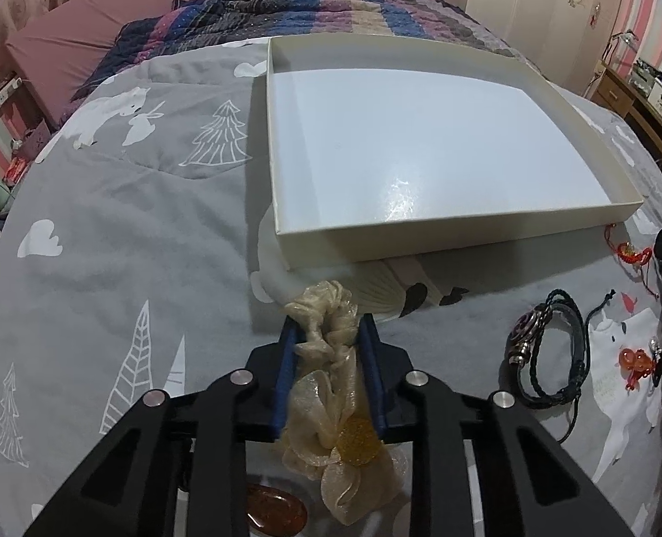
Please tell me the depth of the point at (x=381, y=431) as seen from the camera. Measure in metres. 0.065
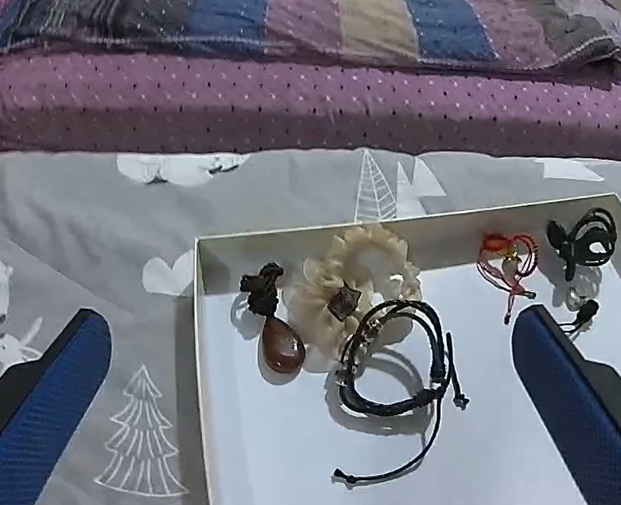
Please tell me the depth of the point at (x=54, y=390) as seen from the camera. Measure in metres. 0.087
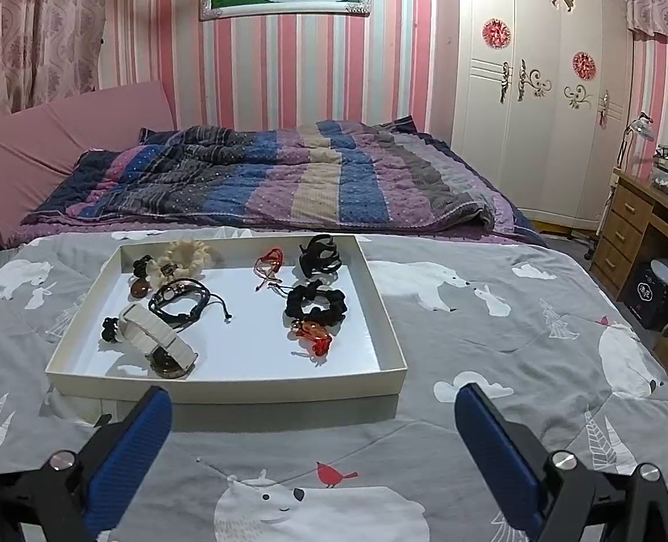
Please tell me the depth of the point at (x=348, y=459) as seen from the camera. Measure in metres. 0.242
